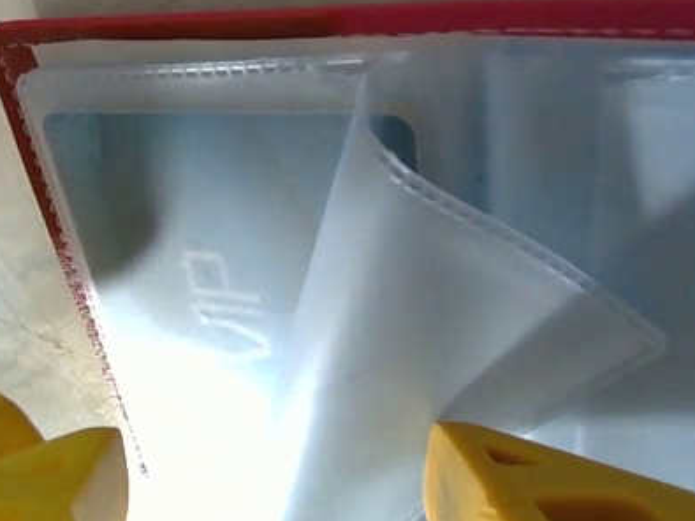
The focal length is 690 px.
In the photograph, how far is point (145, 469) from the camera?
0.14m

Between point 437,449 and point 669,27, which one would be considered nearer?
point 669,27

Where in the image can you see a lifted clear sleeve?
(412, 324)

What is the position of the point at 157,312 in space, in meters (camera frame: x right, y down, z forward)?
(-0.030, 0.008, 0.109)

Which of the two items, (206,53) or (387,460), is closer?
(206,53)

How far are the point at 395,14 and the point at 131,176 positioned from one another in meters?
0.04

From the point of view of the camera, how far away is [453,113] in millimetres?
77

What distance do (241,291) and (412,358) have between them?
0.087ft

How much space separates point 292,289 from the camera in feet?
0.32

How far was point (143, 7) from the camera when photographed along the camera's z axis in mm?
92

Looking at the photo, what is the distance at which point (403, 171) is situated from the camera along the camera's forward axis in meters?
0.08

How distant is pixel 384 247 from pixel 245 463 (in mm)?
61

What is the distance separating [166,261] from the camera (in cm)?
10.2

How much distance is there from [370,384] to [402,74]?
0.136 feet

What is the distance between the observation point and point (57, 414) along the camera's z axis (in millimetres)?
164

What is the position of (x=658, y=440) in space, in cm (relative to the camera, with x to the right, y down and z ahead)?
(3.9, 2.2, 9.4)

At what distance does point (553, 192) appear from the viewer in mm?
79

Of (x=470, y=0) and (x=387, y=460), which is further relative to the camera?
(x=387, y=460)
